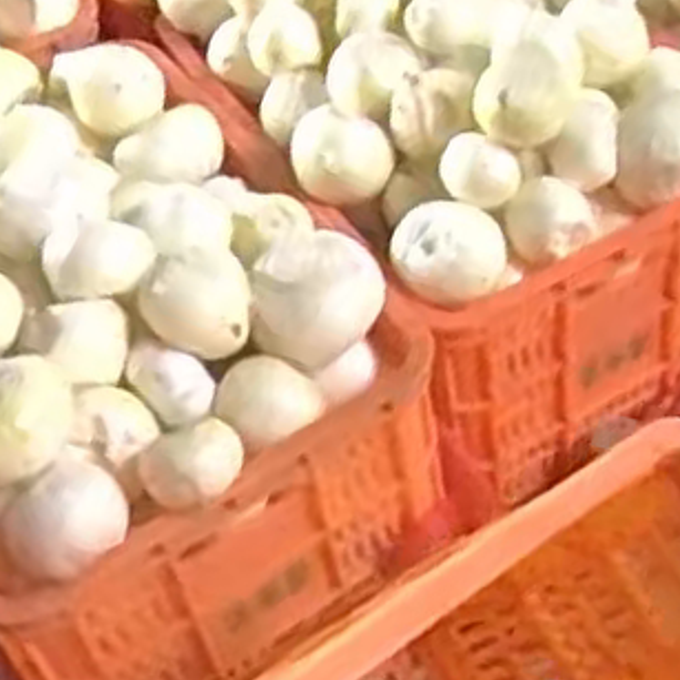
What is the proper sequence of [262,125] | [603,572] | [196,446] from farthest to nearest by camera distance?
[262,125]
[196,446]
[603,572]

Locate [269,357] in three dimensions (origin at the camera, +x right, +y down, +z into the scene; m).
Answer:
(-0.050, 0.012, 1.004)

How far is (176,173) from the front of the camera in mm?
1136

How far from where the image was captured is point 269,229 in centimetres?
107.4

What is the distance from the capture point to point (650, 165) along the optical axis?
107.4cm

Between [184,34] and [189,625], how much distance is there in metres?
0.59

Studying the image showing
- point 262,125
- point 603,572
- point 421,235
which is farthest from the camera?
point 262,125

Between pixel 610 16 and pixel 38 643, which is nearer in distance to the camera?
pixel 38 643

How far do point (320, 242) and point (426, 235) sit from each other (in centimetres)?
8.3

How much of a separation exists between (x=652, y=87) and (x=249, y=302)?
39.8cm

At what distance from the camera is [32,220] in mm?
1050

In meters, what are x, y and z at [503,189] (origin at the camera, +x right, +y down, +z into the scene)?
(0.125, -0.115, 1.047)

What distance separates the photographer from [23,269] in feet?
3.38

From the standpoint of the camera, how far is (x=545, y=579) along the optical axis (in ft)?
2.76

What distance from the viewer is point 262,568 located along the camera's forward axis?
3.362 ft

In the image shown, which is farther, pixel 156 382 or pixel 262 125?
pixel 262 125

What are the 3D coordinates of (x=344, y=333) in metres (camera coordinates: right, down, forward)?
(0.003, -0.005, 0.979)

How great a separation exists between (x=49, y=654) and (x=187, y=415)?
18.2 centimetres

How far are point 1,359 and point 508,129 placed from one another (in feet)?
1.34

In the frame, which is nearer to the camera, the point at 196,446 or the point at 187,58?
the point at 196,446

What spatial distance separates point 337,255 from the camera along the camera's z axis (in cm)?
101.2

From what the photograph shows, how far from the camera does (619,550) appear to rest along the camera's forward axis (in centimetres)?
78.8

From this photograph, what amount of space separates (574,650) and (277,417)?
0.899 feet
